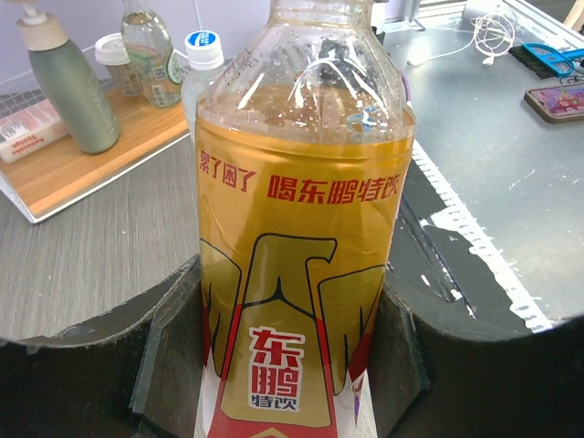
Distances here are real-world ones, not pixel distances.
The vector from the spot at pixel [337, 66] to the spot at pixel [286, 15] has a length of 2 cm.
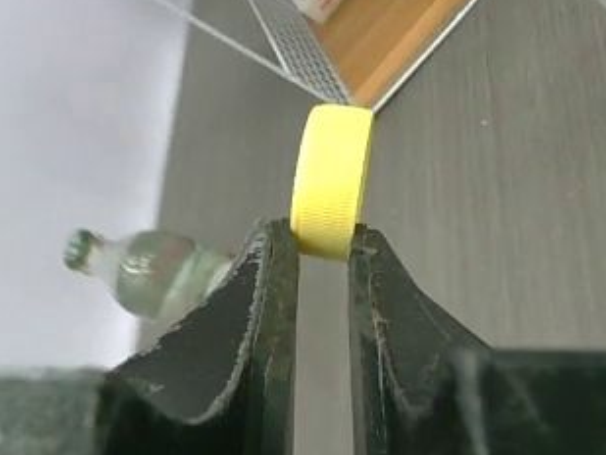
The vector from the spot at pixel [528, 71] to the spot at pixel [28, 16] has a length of 56 cm.
